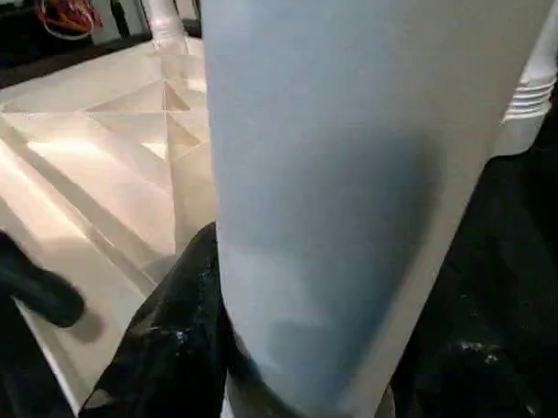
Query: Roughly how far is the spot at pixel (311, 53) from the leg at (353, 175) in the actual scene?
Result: ~1.5 cm
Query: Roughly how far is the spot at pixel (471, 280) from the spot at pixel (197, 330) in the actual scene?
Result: ~21.0 cm
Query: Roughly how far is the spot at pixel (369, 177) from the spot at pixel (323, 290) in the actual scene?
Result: ~2.0 cm
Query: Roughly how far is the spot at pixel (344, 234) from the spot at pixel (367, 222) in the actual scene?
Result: ~0.4 cm
